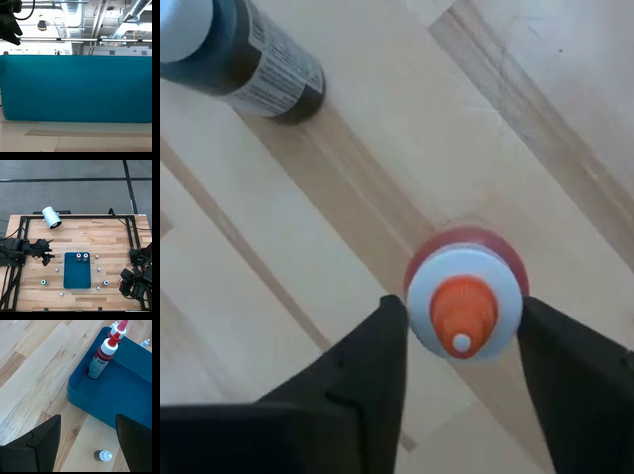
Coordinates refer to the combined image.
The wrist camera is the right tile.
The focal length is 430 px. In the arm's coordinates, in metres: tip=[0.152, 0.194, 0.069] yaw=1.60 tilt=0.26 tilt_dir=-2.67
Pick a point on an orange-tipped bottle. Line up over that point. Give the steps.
Orange-tipped bottle: pixel (463, 306)
Going straight down, the gripper lands at: (463, 312)
Gap right in the image ≈ 0.000 m
Gap up in the image ≈ 0.006 m
Image right, in the arm's axes = (cos(yaw), sin(yaw)) = (cos(1.60), sin(1.60)) = (-0.029, 1.000)
Image up, in the arm's axes = (-sin(yaw), cos(yaw)) = (-1.000, -0.029)
Move = gap right · image right + gap up · image up = 0.000 · (-0.029, 1.000) + 0.006 · (-1.000, -0.029) = (-0.006, 0.000) m
Goal = tip + move = (0.152, 0.194) + (-0.006, 0.000) = (0.146, 0.194) m
Length of the move = √((-0.006)² + 0.000²) = 0.006 m
Lined up already (within 0.02 m)? 0.006 < 0.02, so yes
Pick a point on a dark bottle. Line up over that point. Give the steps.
Dark bottle: pixel (210, 48)
Going straight down, the gripper lands at: (463, 312)
Gap right in the image ≈ -0.070 m
Gap up in the image ≈ 0.069 m
Image right, in the arm's axes = (cos(yaw), sin(yaw)) = (cos(1.60), sin(1.60)) = (-0.029, 1.000)
Image up, in the arm's axes = (-sin(yaw), cos(yaw)) = (-1.000, -0.029)
Move = gap right · image right + gap up · image up = -0.070 · (-0.029, 1.000) + 0.069 · (-1.000, -0.029) = (-0.067, -0.072) m
Goal = tip + move = (0.152, 0.194) + (-0.067, -0.072) = (0.085, 0.122) m
Length of the move = √((-0.067)² + (-0.072)²) = 0.098 m
Lined up already (within 0.02 m)? 0.098 ≥ 0.02, so no
